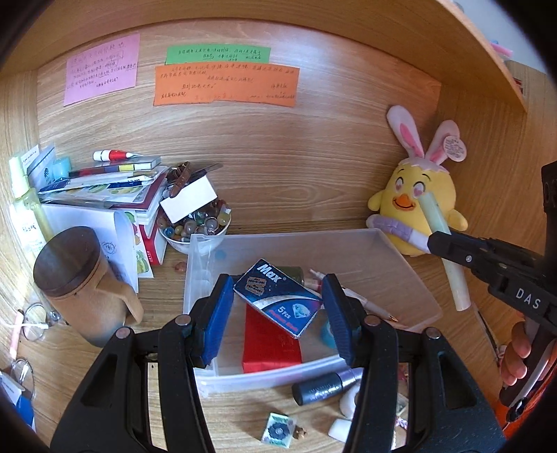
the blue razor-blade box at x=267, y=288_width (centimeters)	2.6
